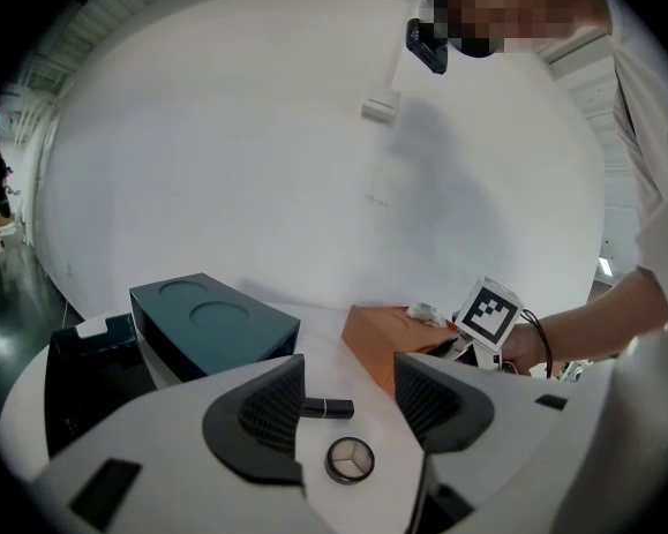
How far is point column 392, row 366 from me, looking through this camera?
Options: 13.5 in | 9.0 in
9.0 in
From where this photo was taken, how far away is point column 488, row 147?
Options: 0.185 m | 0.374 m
0.374 m
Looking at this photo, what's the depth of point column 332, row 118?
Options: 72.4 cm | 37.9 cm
37.9 cm
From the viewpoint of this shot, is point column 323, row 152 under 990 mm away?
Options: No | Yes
Yes
